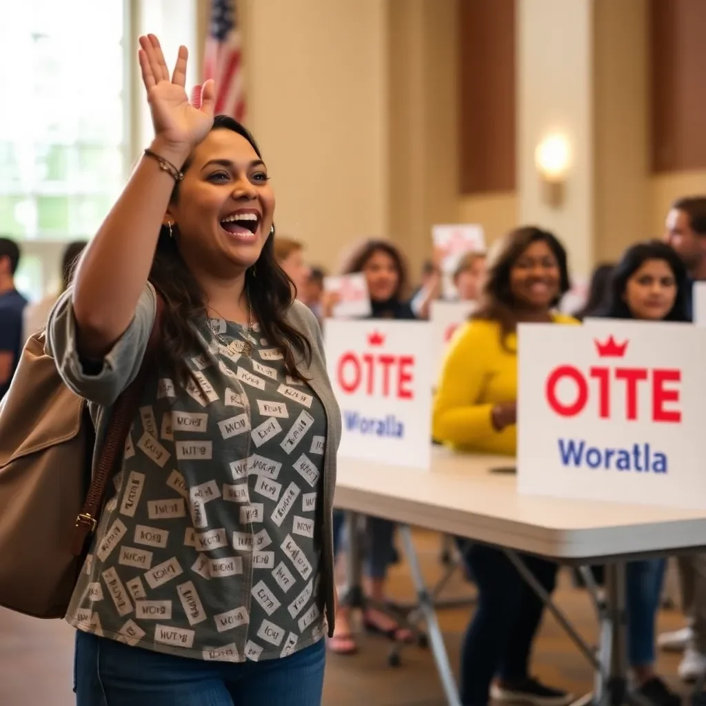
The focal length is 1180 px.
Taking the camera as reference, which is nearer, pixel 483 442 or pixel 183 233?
pixel 183 233

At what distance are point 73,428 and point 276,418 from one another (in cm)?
29

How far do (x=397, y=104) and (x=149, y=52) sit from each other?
1042 centimetres

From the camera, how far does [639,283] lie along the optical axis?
4.05 metres

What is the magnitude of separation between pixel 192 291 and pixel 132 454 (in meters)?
0.25

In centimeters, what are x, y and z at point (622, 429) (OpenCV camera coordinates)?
(67, 19, 290)

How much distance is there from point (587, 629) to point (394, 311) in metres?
1.70

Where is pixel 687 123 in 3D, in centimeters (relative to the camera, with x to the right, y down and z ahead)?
(261, -179, 919)

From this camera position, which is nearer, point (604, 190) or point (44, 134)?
point (604, 190)

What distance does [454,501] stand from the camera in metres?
2.82

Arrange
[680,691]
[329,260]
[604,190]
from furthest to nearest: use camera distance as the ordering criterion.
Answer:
[329,260] > [604,190] > [680,691]

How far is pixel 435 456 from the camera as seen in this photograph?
3.77 m

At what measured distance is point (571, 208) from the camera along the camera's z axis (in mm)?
9797

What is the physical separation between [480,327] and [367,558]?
6.62ft

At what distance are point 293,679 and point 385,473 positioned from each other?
169 centimetres

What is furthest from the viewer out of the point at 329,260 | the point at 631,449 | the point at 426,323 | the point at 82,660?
the point at 329,260

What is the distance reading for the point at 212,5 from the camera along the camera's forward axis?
420 inches

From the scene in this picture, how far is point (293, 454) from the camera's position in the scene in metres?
1.69

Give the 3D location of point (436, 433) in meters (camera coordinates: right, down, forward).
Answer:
(0.26, 0.25, 3.67)

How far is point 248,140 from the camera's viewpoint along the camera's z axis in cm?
177

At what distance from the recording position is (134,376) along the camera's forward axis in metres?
1.60

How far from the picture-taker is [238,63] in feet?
34.4

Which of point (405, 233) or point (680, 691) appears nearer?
point (680, 691)
